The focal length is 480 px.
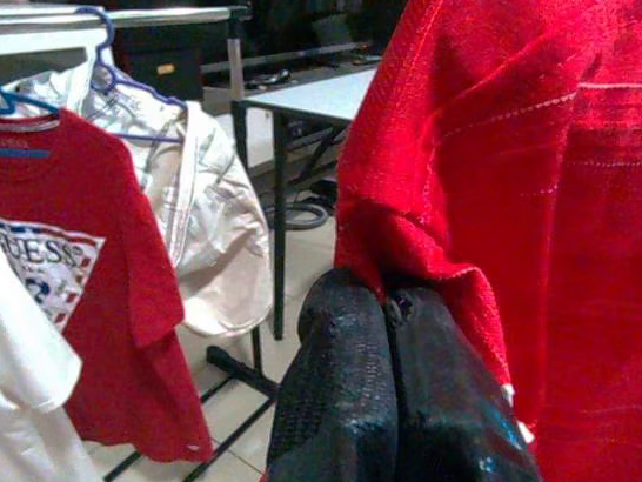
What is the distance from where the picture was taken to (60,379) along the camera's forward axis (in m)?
0.566

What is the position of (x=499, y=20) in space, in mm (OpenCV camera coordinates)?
(31, -38, 81)

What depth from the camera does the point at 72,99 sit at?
0.637m

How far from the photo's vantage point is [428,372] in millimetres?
62

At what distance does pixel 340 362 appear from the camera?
61mm

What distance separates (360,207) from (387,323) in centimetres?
2.0

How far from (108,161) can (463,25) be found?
560 mm

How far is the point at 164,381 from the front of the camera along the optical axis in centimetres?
69.5

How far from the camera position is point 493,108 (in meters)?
0.090

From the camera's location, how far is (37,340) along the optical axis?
1.768 ft

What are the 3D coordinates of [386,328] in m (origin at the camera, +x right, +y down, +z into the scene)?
(0.010, 0.013, 0.070)

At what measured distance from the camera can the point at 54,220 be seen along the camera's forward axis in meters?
0.616

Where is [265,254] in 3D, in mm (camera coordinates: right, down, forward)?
(-102, 26, 864)

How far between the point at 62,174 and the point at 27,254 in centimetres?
14.0

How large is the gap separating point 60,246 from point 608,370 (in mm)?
667

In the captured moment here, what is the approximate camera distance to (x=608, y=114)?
98 mm

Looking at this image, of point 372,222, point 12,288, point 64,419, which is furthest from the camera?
point 64,419

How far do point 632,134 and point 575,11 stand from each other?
0.098ft

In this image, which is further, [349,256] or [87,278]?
[87,278]

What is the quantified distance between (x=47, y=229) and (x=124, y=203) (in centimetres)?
12.6

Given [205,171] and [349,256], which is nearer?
[349,256]

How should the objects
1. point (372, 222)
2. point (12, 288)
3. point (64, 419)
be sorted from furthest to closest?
point (64, 419), point (12, 288), point (372, 222)

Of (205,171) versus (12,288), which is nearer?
(12,288)
